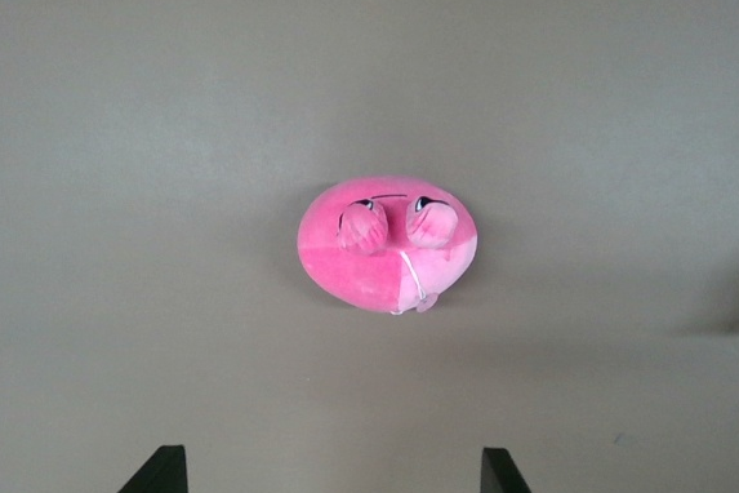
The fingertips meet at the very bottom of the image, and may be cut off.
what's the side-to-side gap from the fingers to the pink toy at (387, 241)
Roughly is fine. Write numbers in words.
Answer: three centimetres to the right
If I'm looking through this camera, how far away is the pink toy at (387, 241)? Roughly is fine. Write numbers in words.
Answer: forty-seven centimetres
